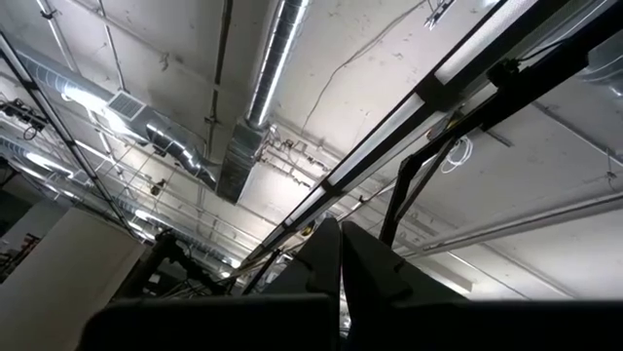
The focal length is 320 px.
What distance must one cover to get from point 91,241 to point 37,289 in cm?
9.5

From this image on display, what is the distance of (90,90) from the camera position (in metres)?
2.47

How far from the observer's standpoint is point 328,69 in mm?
1599

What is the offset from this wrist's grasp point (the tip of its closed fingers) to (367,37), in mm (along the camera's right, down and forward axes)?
(224, -637, 1275)

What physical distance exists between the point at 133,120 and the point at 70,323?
224.8 centimetres

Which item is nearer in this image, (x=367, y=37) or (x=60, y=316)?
(x=60, y=316)

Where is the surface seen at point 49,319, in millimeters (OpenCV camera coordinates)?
(-412, 219, 485)

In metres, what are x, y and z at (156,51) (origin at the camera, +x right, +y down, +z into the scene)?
(-1.020, -0.818, 2.020)

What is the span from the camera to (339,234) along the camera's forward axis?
92 mm

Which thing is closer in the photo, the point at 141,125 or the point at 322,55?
the point at 322,55

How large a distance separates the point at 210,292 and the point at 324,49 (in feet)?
3.85

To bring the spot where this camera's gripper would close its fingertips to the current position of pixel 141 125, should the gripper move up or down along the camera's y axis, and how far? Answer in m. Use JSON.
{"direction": "up", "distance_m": 0.429}

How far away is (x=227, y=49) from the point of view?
1.79 m

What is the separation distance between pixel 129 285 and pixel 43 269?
561 mm

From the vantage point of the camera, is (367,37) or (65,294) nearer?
(65,294)

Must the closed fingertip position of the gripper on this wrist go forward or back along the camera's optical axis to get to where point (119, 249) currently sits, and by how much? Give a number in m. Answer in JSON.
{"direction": "forward", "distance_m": 0.445}

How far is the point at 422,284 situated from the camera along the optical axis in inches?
2.52

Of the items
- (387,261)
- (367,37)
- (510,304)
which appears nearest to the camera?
(510,304)

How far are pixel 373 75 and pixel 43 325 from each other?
4.751 feet

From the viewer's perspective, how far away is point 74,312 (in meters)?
0.51

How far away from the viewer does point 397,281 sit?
2.54 inches

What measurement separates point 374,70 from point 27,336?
1461 mm

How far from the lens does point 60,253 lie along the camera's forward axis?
510 mm

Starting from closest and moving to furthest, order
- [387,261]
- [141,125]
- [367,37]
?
[387,261], [367,37], [141,125]

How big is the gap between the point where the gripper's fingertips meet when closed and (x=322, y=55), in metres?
1.56

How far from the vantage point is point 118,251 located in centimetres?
55.3

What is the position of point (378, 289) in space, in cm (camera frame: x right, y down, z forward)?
(1.3, 2.3, 6.4)
